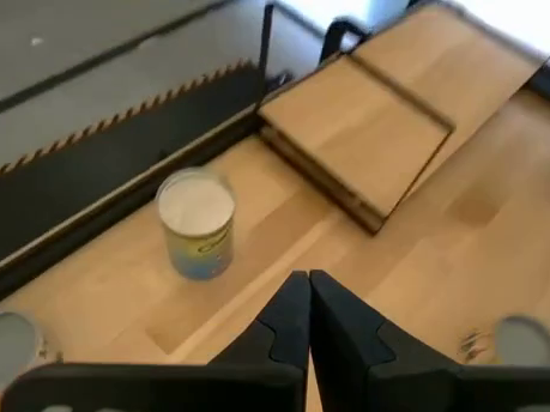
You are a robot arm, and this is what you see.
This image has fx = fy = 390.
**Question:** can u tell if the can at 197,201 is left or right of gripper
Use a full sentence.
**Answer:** To line up with the can at 197,201, the gripper must shift left.

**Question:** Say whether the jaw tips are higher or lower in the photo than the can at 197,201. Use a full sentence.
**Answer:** The jaw tips are lower in the photo.

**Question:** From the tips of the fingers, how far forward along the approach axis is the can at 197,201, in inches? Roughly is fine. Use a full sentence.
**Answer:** The forward distance from the fingertips along the gripper's pointing direction to the can at 197,201 is 9 inches.

